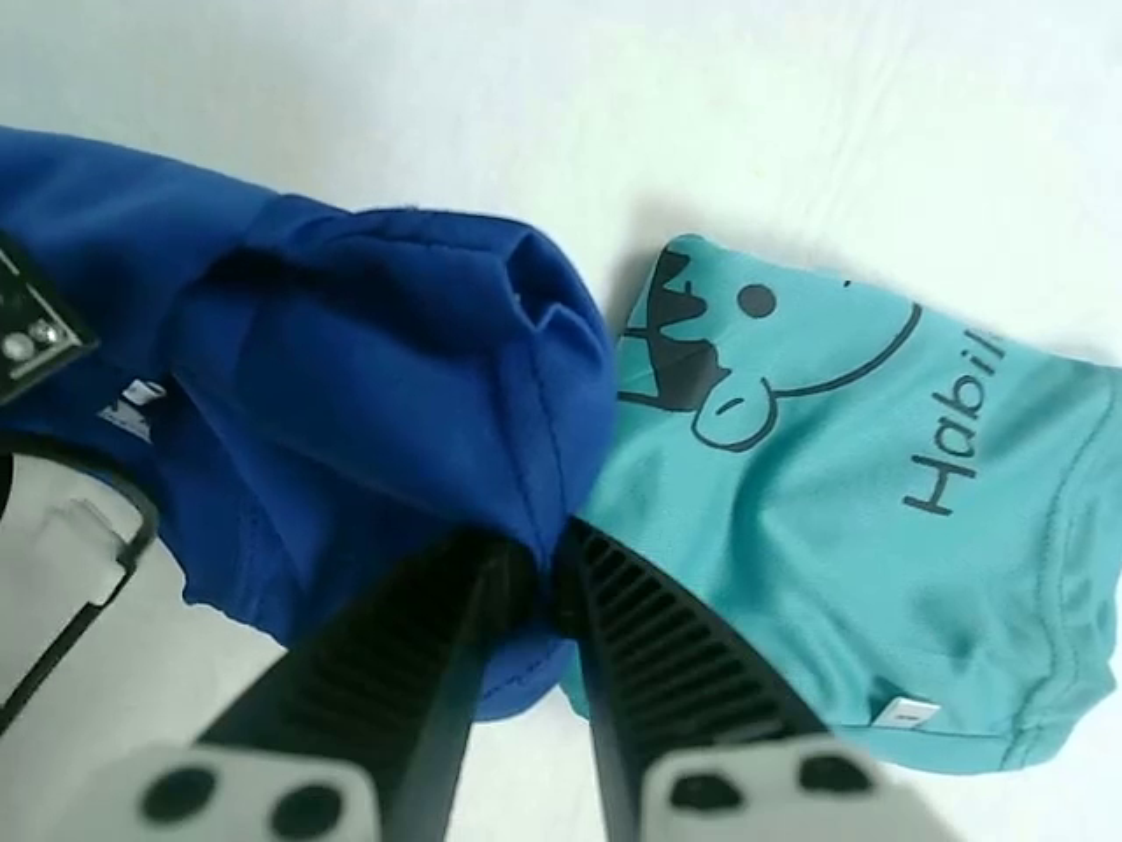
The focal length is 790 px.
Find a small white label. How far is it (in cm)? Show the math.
Position in the image: (905, 711)
Edge pixels: (882, 710), (932, 717)
Size in pixels = √((932 − 882)² + (717 − 710)²) = 50 px
Physical size ≈ 1.5 cm
Depth = focal length × physical size / size in pixels = 790 × 1.5 / 50 = 23.7 cm
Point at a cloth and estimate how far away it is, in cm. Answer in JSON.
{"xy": [882, 481], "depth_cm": 23.3}
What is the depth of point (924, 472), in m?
0.23
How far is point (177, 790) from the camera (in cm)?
7.1
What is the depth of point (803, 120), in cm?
24.7
